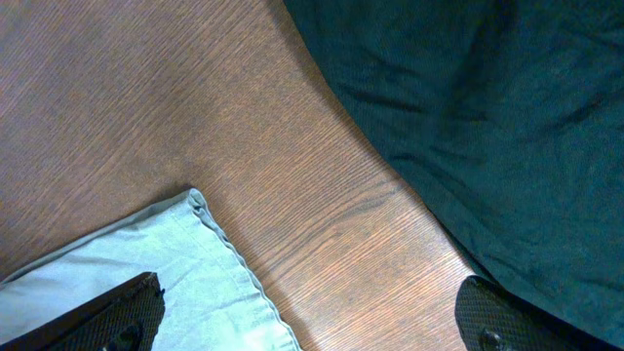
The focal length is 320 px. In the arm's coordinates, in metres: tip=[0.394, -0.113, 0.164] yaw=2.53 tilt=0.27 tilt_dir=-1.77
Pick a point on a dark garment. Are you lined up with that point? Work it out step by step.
Dark garment: at (468, 116)
Going straight down, the gripper lands at: (333, 178)
Offset right in the picture ≈ 0.103 m
Offset up in the picture ≈ 0.052 m
Picture right, in the arm's axes = (cos(yaw), sin(yaw)) = (cos(2.53), sin(2.53)) = (-0.819, 0.574)
Picture up, in the arm's axes = (-sin(yaw), cos(yaw)) = (-0.574, -0.819)
Move = offset right × picture right + offset up × picture up = 0.103 × (-0.819, 0.574) + 0.052 × (-0.574, -0.819) = (-0.114, 0.017) m
New position = tip + move = (0.394, -0.113) + (-0.114, 0.017) = (0.280, -0.096) m
Length of the move = √((-0.114)² + 0.017²) = 0.115 m
Lined up (within 0.02 m)? 0.115 ≥ 0.02, so no
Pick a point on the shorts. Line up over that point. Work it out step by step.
Shorts: at (128, 258)
Going straight down, the gripper lands at: (333, 178)
Offset right in the picture ≈ -0.196 m
Offset up in the picture ≈ -0.085 m
Picture right, in the arm's axes = (cos(yaw), sin(yaw)) = (cos(2.53), sin(2.53)) = (-0.819, 0.574)
Picture up, in the arm's axes = (-sin(yaw), cos(yaw)) = (-0.574, -0.819)
Move = offset right × picture right + offset up × picture up = -0.196 × (-0.819, 0.574) + (-0.085) × (-0.574, -0.819) = (0.209, -0.043) m
New position = tip + move = (0.394, -0.113) + (0.209, -0.043) = (0.603, -0.156) m
Length of the move = √(0.209² + (-0.043)²) = 0.213 m
Lined up already (within 0.02 m)? 0.213 ≥ 0.02, so no
